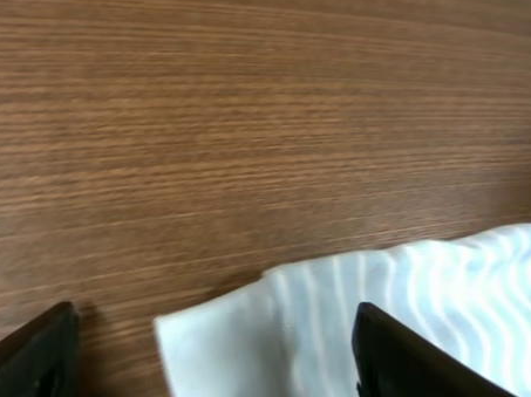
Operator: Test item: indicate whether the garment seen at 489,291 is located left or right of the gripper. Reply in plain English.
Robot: In the photo, the garment seen at 489,291 is found to the right of the gripper.
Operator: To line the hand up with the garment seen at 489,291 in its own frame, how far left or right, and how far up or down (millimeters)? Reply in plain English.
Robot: The sideways and vertical offset from the gripper's axis to the garment seen at 489,291 is 102 mm to the right and 25 mm down.
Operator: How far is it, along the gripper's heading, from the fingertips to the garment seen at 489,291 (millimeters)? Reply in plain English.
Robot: The forward offset of the garment seen at 489,291 from the gripper's fingertips along the tool axis is 39 mm.
